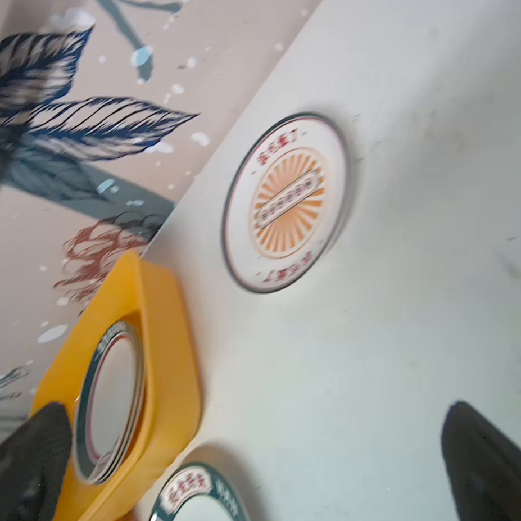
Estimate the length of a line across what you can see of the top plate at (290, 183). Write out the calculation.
True size ~ 17.6 cm
Opposite edges: (247, 289), (325, 118)
Size in pixels = sqrt((325 - 247)**2 + (289 - 118)**2) = 188 px
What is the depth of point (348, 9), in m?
0.422
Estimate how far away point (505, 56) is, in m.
0.267
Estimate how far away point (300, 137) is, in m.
0.399
